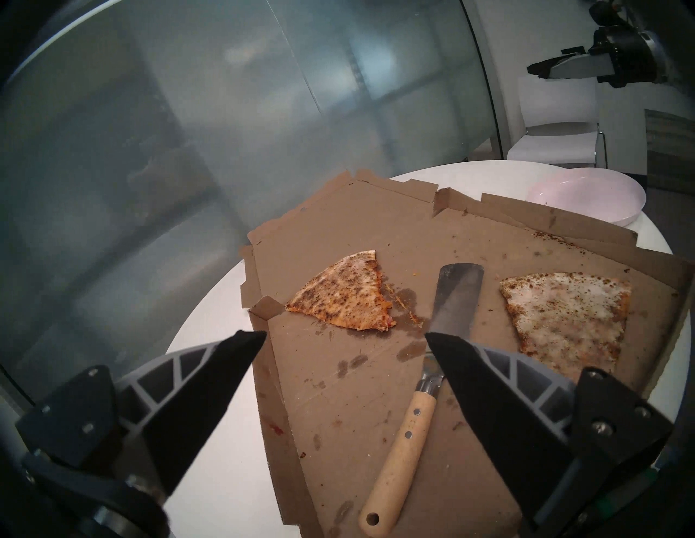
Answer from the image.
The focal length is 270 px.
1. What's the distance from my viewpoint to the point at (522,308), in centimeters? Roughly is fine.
25 centimeters.
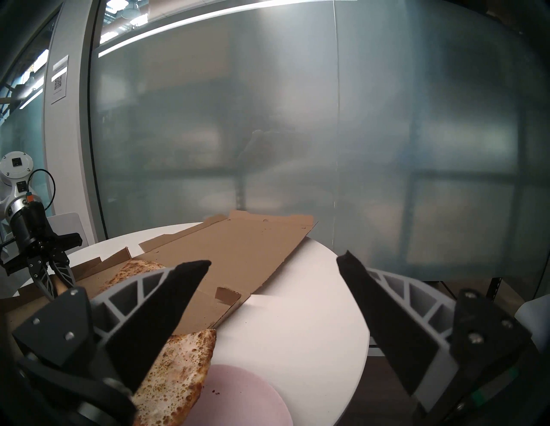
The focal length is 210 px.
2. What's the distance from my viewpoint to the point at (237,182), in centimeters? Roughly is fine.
95 centimeters.
